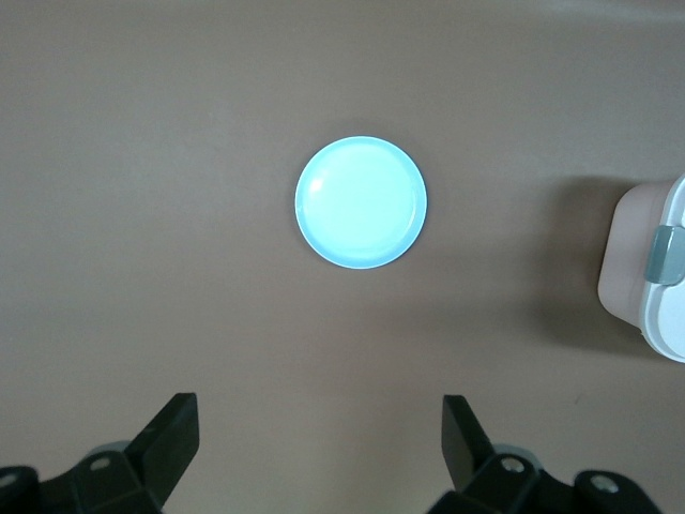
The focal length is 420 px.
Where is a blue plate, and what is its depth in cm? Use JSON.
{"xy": [360, 195], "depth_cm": 59.6}
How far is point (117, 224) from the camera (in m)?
0.609
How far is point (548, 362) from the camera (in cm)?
63.5
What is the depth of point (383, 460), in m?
0.657
